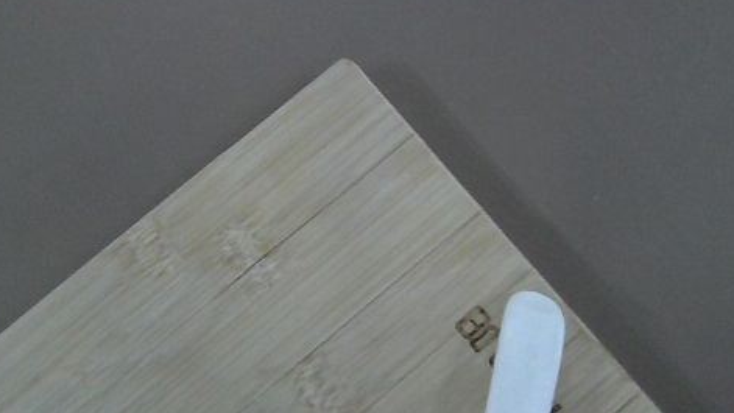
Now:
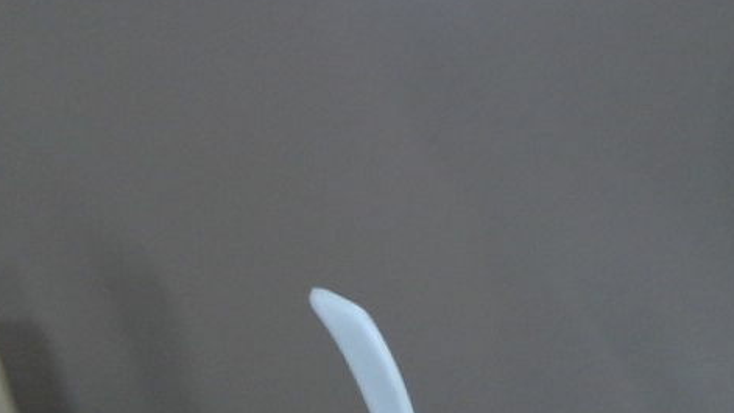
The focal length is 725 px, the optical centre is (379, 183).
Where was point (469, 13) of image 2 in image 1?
out of view
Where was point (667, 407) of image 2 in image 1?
out of view
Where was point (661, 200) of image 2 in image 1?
out of view
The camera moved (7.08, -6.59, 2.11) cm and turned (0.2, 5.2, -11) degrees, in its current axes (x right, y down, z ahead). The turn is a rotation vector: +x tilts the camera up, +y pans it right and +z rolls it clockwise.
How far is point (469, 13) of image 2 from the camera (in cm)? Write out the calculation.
Same point in image 1: out of view, so can't triangulate
Estimated depth ~ 24.3 cm
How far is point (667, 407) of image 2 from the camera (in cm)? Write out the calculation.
Same point in image 1: out of view, so can't triangulate
Estimated depth ~ 22.8 cm
